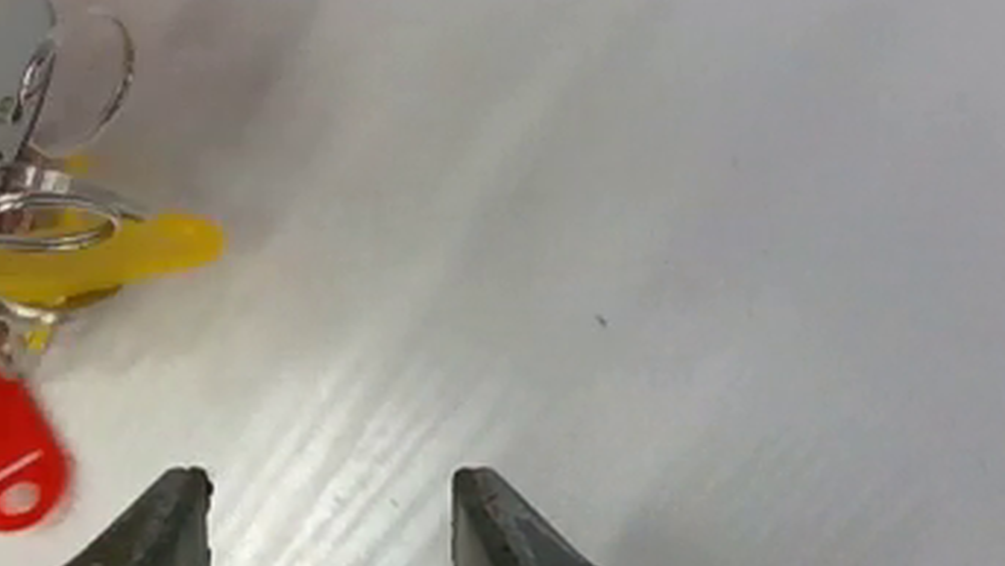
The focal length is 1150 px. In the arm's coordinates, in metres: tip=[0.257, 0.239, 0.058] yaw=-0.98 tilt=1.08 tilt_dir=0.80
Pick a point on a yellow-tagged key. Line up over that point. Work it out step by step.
Yellow-tagged key: pixel (159, 244)
Going straight down, the gripper lands at: (435, 498)
Offset right in the picture ≈ -0.049 m
Offset up in the picture ≈ 0.045 m
Picture right, in the arm's axes = (cos(yaw), sin(yaw)) = (cos(-0.98), sin(-0.98)) = (0.557, -0.830)
Picture up, in the arm's axes = (-sin(yaw), cos(yaw)) = (0.830, 0.557)
Move = offset right * picture right + offset up * picture up = -0.049 * (0.557, -0.830) + 0.045 * (0.830, 0.557) = (0.010, 0.066) m
Target = tip + move = (0.257, 0.239) + (0.010, 0.066) = (0.267, 0.305) m
Distance to move = sqrt(0.010^2 + 0.066^2) = 0.067 m
Lined up to begin with (within 0.02 m)? 0.067 >= 0.02, so no
